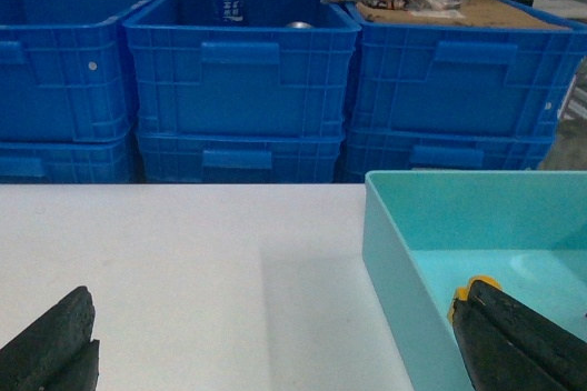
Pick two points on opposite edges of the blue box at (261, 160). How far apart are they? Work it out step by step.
True size ≈ 29.0 cm
Endpoints: (143, 157), (335, 162)
Size in the image = √((335 − 143)² + (162 − 157)²) = 192 px
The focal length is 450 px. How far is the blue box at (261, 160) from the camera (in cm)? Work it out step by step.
Depth = focal length × true size / size in the image = 450 × 29.0 / 192 = 68.0 cm
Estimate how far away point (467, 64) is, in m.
0.625
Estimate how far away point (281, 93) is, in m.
0.625
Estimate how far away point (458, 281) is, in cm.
46.0
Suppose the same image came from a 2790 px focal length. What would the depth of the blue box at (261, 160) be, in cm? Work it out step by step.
Depth = focal length × true size / size in the image = 2790 × 29.0 / 192 = 421.4 cm
